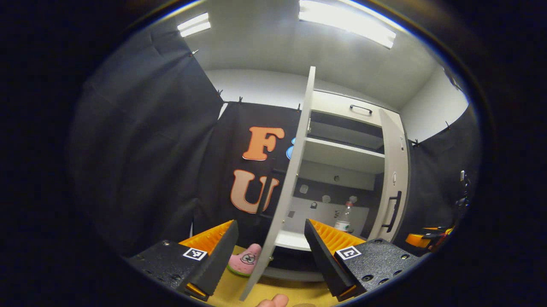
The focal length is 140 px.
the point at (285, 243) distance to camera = 398 mm.
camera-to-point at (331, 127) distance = 630 mm.
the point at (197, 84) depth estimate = 684 mm.
